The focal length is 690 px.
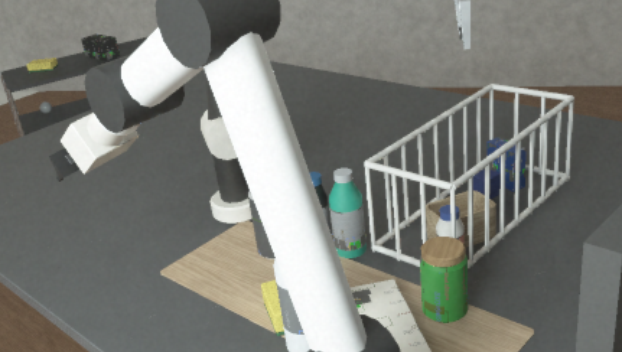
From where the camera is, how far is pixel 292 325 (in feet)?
3.108

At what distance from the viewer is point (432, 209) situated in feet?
3.952

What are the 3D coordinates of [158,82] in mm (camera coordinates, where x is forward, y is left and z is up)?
(753, 167, 102)

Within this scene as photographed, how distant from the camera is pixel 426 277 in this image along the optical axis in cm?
97.7

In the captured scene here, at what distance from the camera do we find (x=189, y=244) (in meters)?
1.284

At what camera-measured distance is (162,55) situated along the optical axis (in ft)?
2.332

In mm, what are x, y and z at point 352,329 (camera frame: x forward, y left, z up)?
(723, -43, -160)

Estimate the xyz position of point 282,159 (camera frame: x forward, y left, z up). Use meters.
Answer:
(0.673, 0.028, 0.016)

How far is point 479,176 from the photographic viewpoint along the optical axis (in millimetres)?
1297

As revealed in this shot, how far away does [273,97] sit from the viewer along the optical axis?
2.192 feet

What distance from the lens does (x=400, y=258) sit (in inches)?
45.39

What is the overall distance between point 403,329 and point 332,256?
1.041ft

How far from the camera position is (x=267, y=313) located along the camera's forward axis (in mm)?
1066
